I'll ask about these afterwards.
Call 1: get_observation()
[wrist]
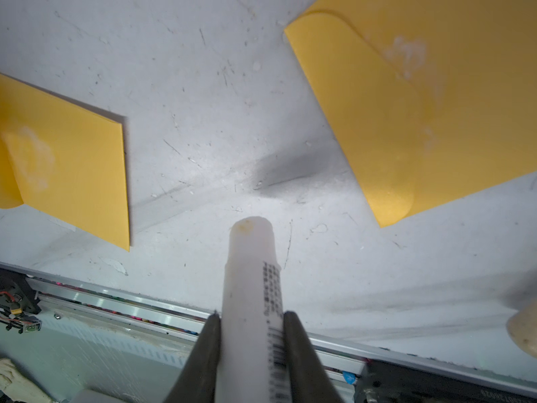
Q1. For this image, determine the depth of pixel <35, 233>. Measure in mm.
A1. 210 millimetres from the camera.

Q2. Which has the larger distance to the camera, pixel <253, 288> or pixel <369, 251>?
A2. Pixel <369, 251> lies farther out.

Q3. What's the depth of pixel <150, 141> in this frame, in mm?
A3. Roughly 138 millimetres from the viewpoint.

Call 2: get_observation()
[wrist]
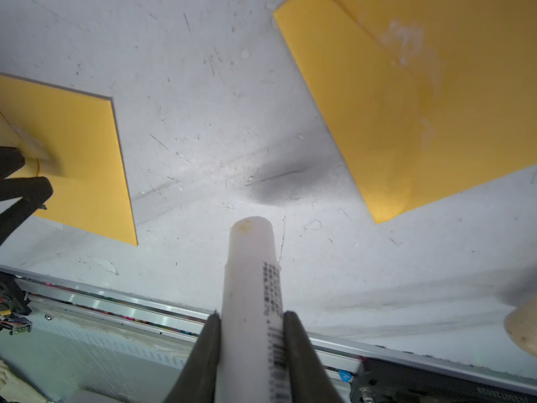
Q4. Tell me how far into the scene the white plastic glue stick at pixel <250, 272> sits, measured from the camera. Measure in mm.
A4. It's about 87 millimetres away.

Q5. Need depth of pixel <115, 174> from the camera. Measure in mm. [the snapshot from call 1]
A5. Somewhere near 154 millimetres.

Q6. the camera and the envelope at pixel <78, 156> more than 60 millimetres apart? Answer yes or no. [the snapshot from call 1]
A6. Yes

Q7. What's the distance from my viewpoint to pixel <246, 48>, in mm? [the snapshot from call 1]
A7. 105 millimetres.

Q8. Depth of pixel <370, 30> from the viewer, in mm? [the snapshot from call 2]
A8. 91 millimetres.

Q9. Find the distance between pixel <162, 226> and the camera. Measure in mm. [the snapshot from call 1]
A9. It's about 173 millimetres away.

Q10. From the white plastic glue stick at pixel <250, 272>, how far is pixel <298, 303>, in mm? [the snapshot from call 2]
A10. About 116 millimetres, straight-line.

